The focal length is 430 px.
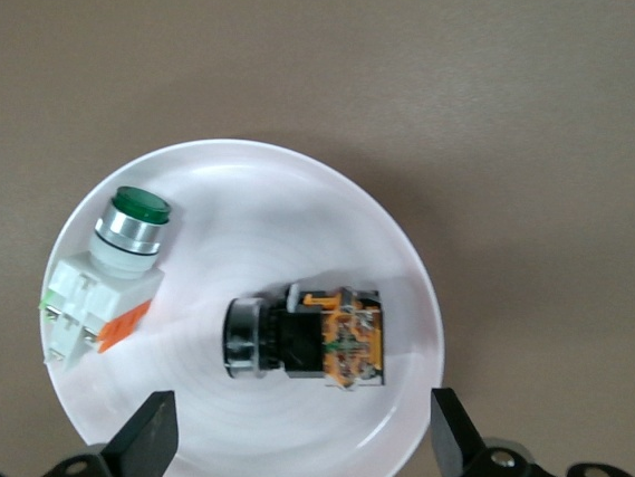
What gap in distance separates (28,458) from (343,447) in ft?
0.589

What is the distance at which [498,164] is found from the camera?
184 millimetres

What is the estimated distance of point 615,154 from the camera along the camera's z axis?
0.176 meters

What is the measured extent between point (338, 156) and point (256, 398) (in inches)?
4.94

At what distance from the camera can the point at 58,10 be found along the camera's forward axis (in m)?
0.197

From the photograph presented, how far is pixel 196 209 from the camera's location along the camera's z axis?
0.659ft

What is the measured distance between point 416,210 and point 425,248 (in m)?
0.018

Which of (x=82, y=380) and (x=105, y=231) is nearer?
(x=105, y=231)

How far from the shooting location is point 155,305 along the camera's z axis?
21.6cm

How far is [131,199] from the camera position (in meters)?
0.183

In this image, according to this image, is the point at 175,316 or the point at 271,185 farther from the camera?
the point at 175,316

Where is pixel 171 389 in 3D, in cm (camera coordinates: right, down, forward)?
(-7.4, 7.7, 22.1)

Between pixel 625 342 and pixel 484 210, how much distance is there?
0.293 feet

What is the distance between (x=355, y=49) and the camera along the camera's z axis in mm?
183

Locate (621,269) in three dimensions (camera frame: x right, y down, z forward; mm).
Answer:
(134, 14, 185)

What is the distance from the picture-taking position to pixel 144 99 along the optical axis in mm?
200

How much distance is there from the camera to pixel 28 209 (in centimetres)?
21.8

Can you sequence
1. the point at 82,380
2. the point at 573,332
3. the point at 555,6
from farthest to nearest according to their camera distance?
1. the point at 82,380
2. the point at 573,332
3. the point at 555,6

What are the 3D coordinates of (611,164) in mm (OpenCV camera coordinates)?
(124, -31, 177)

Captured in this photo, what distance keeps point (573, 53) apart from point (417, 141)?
0.071 m

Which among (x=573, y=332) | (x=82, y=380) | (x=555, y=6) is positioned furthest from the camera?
(x=82, y=380)

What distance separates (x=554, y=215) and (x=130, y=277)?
0.187 m

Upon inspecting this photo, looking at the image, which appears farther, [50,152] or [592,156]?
[50,152]
